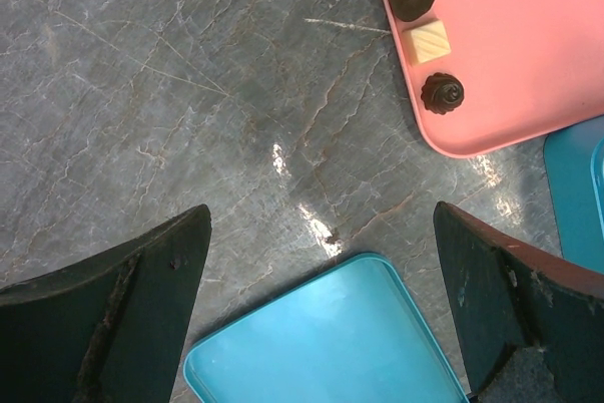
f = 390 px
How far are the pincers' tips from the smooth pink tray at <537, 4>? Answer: 23.6cm
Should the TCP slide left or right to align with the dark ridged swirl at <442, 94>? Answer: Right
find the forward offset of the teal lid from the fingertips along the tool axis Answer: 1.2cm
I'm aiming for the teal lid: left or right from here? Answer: Right
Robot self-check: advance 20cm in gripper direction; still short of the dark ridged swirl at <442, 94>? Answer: No
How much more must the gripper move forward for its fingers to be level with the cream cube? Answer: 14.8cm
